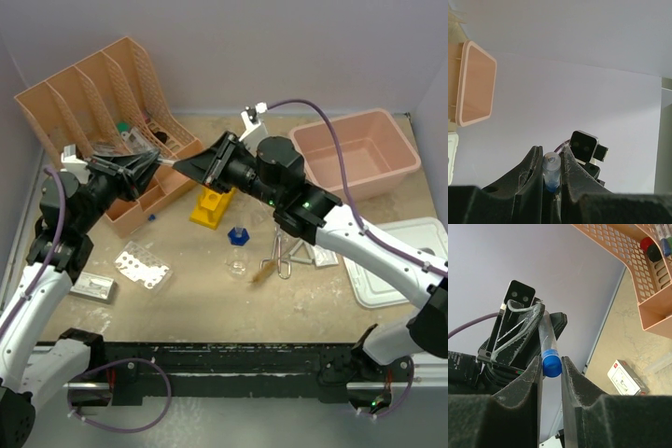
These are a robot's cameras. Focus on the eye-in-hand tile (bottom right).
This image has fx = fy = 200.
Measured along the approach axis, the fingertips are short of the white box @ (627, 378) by 15.2 centimetres.
In the gripper's forward direction, the gap from the tips to the tube @ (548, 338) measures 1.7 centimetres.
The left/right gap between the gripper fingers and the white box @ (627, 378) measures 17.9 centimetres right.
